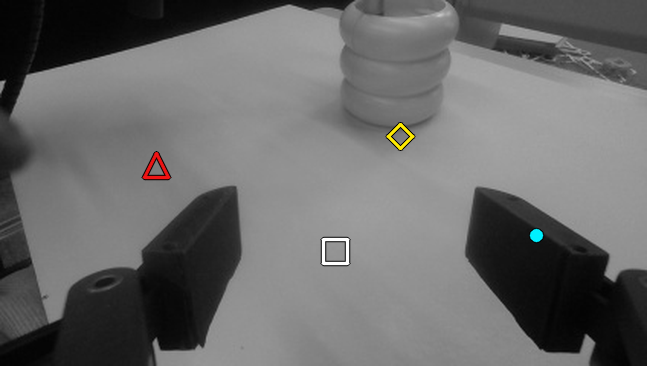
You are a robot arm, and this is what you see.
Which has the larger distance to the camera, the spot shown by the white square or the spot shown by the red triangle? The spot shown by the red triangle, by depth.
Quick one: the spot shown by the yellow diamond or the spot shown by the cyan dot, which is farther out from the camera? The spot shown by the yellow diamond, by depth.
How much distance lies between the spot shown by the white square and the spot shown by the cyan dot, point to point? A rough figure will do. Looks like 16 cm.
